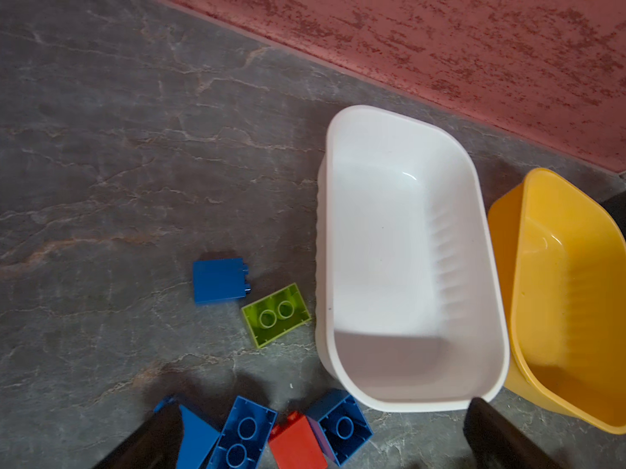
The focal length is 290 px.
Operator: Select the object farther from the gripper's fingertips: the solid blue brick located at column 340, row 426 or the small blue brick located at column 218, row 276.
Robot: the small blue brick
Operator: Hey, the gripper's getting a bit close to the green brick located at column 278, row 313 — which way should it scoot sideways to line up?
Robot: left
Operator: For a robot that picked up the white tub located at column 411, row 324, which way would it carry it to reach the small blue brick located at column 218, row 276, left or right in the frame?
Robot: left
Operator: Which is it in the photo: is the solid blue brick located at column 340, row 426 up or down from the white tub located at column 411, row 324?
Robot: down
